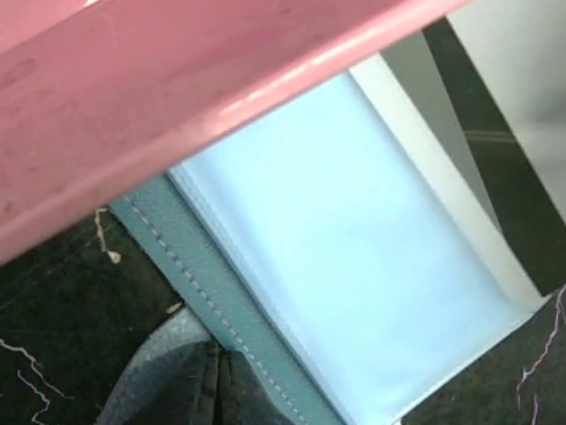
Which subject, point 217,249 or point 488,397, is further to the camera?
point 488,397

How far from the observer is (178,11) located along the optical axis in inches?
3.37

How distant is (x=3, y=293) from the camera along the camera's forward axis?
0.12 meters

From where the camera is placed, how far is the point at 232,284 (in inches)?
5.50

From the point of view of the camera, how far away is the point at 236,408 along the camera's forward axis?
105 mm

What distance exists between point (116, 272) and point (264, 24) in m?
0.08

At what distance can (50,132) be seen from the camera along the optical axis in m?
0.06

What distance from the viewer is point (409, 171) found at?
0.474 ft

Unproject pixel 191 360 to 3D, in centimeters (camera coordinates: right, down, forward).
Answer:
(-1.8, 2.9, 13.2)

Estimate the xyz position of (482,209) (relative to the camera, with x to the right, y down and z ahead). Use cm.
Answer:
(4.2, 0.0, 15.1)

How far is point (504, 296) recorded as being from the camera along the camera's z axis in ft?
0.54

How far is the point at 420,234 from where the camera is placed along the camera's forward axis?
0.495 ft

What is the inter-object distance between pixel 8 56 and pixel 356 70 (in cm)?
6.1

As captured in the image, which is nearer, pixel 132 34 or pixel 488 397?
pixel 132 34

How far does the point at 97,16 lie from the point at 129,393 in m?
0.08

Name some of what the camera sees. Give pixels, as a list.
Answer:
- pink card holder (45, 70)

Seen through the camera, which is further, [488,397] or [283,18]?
[488,397]
